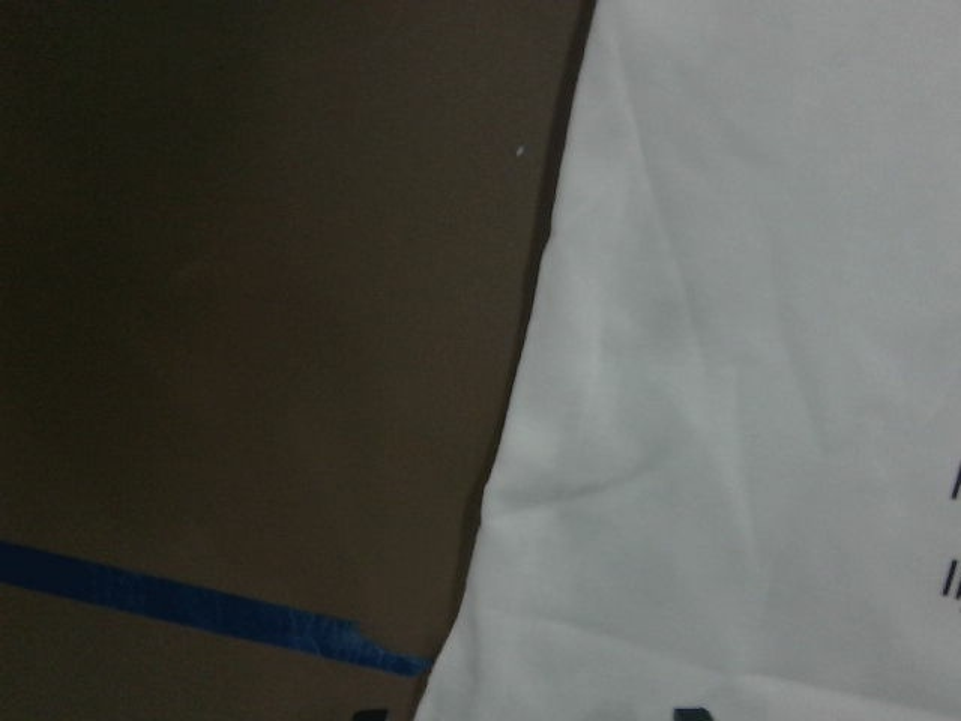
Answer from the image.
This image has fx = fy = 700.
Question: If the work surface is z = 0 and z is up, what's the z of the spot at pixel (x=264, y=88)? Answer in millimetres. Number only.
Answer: 0

